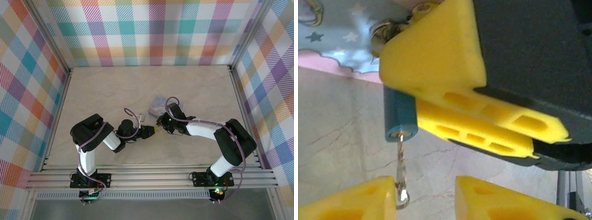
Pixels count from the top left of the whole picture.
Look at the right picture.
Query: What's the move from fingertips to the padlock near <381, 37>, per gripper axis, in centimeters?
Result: left by 1.8 centimeters, up by 3.8 centimeters, forward by 4.7 centimeters
